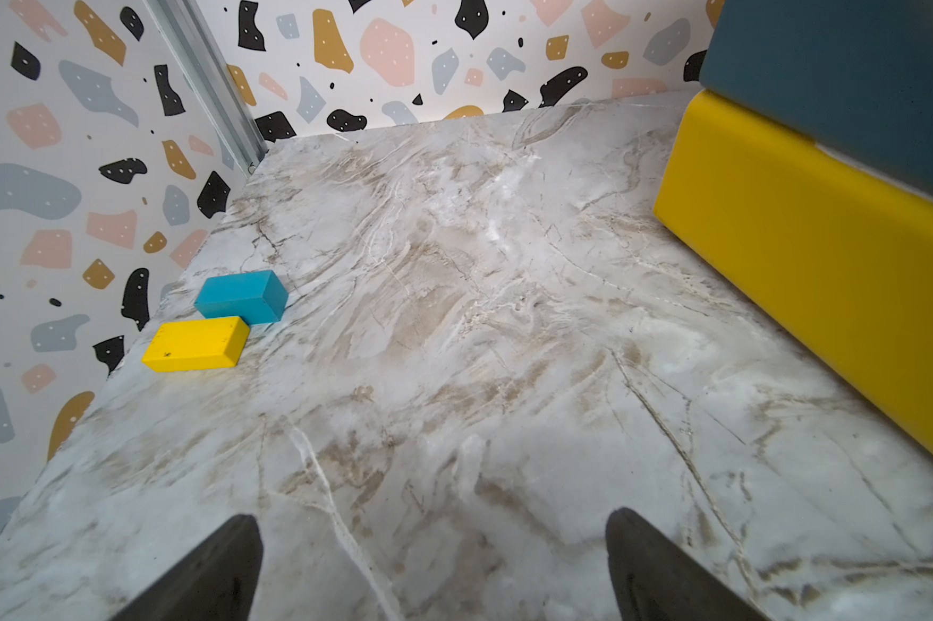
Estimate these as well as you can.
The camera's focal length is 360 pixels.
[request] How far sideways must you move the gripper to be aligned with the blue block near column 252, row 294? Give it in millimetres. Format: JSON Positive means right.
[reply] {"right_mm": -115}
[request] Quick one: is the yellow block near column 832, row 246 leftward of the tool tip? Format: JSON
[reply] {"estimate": false}
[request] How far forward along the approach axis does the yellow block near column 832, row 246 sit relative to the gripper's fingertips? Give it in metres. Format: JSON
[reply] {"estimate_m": 0.078}
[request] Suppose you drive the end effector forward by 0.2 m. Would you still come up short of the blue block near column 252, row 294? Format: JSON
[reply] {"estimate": false}
